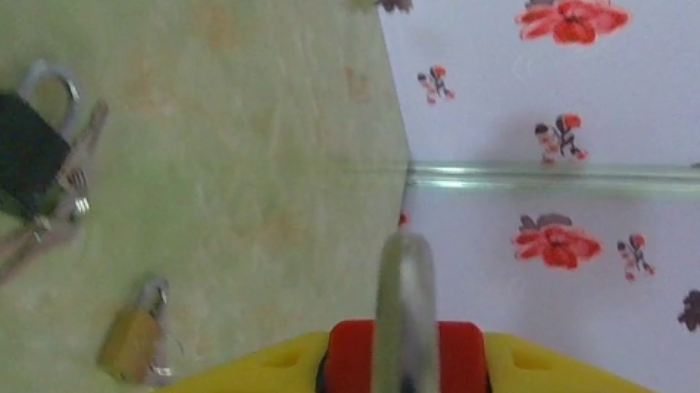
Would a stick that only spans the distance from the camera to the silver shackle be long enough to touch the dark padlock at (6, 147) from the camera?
no
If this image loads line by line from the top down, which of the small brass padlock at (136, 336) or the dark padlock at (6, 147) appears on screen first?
the dark padlock
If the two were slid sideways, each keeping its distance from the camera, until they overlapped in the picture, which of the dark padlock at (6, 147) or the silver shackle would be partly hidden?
the dark padlock
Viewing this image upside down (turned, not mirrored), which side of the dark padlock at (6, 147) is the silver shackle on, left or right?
left
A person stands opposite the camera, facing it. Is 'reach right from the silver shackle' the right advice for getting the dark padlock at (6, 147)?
yes
